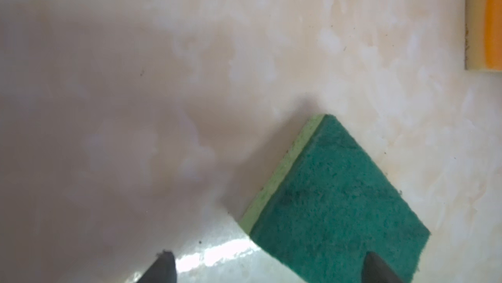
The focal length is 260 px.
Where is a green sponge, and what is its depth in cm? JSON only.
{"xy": [335, 204], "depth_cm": 13.5}
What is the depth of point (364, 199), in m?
0.14
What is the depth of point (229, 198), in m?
0.13
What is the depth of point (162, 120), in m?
0.12
